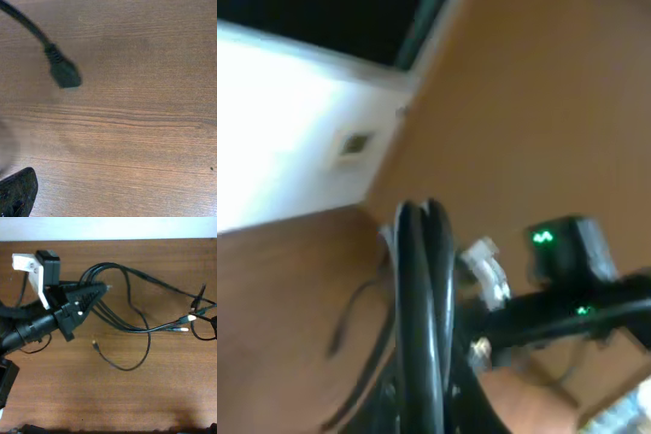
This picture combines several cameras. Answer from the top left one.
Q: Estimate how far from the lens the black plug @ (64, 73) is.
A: 16.0 inches from the camera.
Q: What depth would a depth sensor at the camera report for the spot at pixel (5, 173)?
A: Maybe 16.0 inches.
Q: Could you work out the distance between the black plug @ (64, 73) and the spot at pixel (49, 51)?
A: Just about 2.5 inches.
